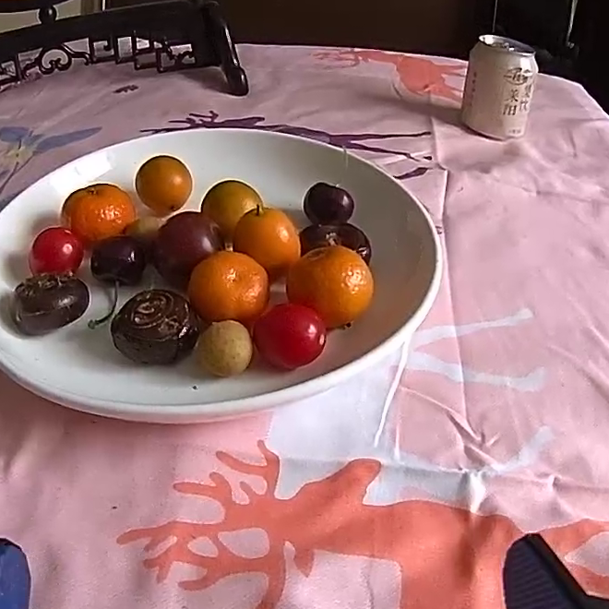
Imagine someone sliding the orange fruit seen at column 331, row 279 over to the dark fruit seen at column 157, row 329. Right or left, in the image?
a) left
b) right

a

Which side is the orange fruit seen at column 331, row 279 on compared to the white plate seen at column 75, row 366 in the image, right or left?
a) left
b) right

b

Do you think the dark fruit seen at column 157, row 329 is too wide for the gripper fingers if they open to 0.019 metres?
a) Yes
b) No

a

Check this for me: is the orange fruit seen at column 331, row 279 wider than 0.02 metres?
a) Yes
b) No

a

